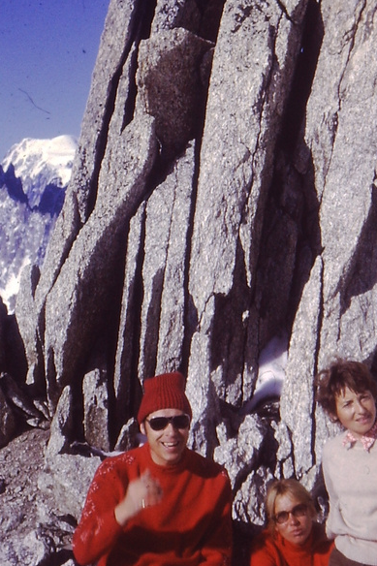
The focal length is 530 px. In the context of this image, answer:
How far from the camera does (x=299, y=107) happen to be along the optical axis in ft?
39.0

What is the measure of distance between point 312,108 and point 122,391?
23.7 feet

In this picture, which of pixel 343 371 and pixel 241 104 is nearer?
pixel 343 371

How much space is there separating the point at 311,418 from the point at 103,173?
24.3ft

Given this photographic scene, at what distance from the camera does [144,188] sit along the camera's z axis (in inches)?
472

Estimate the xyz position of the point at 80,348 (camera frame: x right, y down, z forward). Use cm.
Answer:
(-232, 142, 1173)

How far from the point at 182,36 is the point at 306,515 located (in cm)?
984

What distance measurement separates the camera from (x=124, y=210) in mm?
11883

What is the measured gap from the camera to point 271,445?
31.6ft

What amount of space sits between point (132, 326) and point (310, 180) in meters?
5.00

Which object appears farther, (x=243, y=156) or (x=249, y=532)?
(x=243, y=156)

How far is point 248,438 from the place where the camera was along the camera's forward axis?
9607 mm

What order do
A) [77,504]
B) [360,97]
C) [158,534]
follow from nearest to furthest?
[158,534] < [77,504] < [360,97]

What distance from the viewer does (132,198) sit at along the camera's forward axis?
39.0 feet

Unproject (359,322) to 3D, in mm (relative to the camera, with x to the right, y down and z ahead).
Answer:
(3185, 727, 9761)

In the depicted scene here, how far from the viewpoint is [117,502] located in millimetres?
5655

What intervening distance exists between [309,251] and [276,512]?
21.9 ft

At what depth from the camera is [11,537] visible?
29.3ft

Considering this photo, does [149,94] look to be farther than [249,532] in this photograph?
Yes

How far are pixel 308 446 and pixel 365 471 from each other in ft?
15.9

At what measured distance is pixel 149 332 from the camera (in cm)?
1096

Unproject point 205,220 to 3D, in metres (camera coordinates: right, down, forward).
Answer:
(0.37, -1.28, 10.84)

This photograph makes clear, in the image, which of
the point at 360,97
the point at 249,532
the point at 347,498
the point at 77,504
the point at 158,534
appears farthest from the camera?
the point at 360,97
